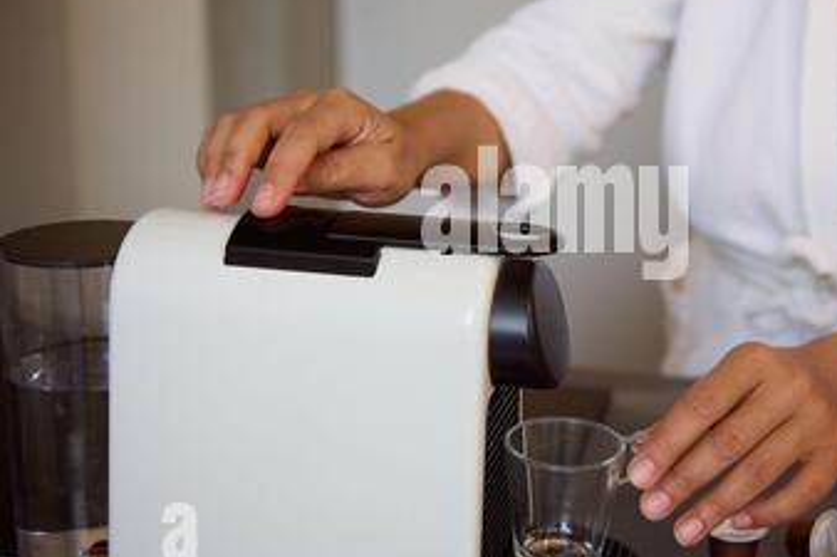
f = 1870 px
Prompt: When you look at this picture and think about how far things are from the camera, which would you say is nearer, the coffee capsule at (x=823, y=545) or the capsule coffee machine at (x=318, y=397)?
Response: The capsule coffee machine.

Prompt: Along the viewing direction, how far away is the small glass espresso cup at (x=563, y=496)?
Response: 0.868m.

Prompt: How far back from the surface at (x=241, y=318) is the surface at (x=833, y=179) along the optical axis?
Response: 0.359m.

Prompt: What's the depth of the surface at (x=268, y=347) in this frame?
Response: 0.785m.

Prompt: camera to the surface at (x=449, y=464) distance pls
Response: 0.783m.

